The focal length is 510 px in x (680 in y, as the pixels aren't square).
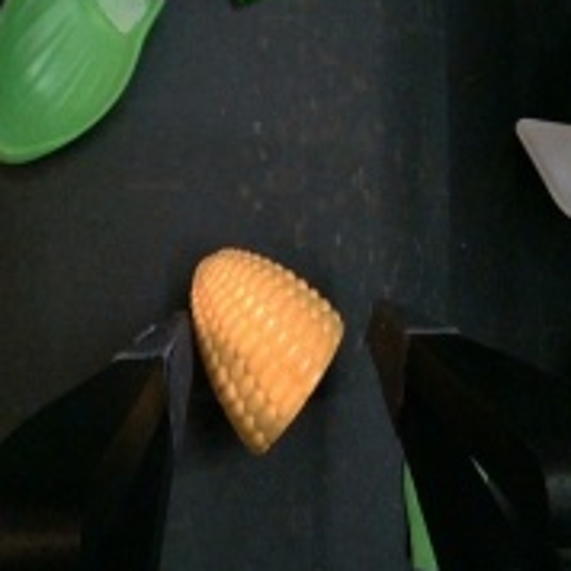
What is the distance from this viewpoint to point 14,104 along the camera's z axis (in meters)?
0.144

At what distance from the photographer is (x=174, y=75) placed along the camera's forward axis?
0.165 metres

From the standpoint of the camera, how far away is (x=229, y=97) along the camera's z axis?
17.0cm

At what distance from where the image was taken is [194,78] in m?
0.167
